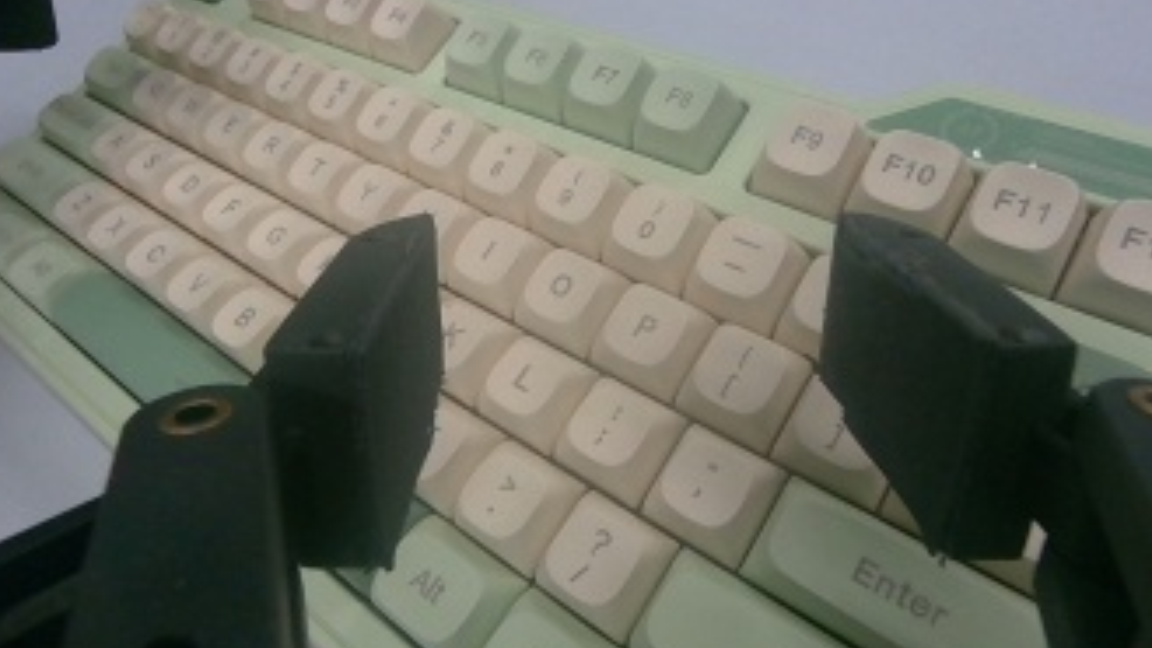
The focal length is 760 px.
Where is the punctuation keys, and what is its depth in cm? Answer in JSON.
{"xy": [611, 436], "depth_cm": 12.9}
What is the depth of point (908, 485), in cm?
8.1
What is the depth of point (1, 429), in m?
0.205
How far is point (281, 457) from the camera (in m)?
0.073
